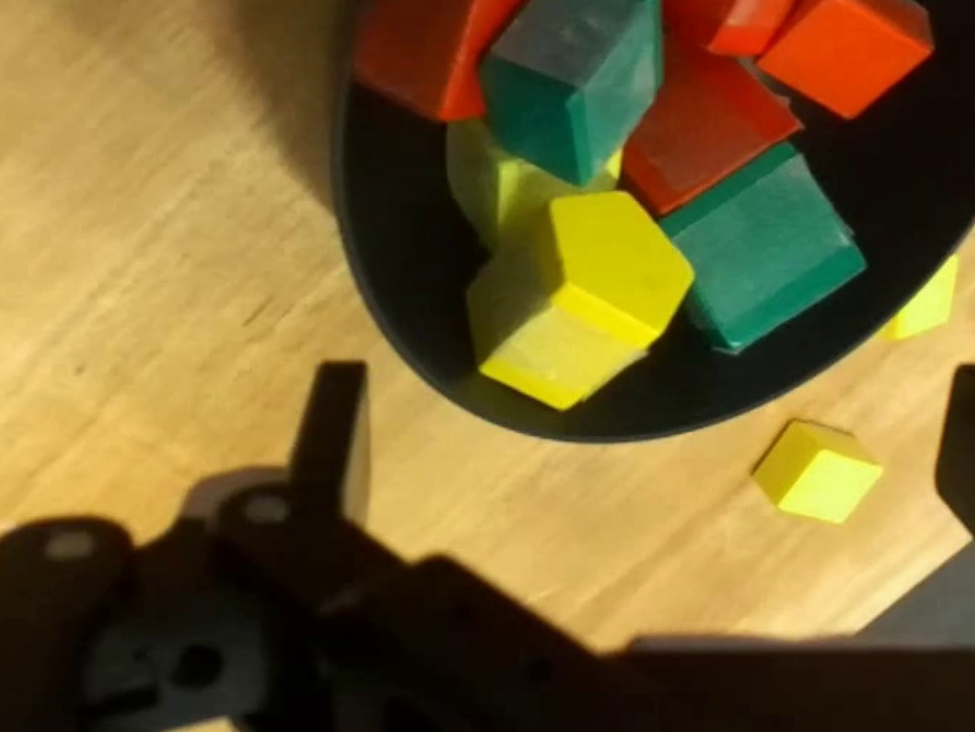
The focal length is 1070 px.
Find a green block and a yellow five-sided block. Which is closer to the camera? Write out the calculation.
Green block: at (758, 235), depth ≈ 26.0 cm
Yellow five-sided block: at (583, 282), depth ≈ 23.1 cm
Depths: 23.1 < 26.0
Answer: yellow five-sided block
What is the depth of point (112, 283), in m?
0.266
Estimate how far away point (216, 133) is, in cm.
25.4
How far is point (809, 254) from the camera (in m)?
0.261
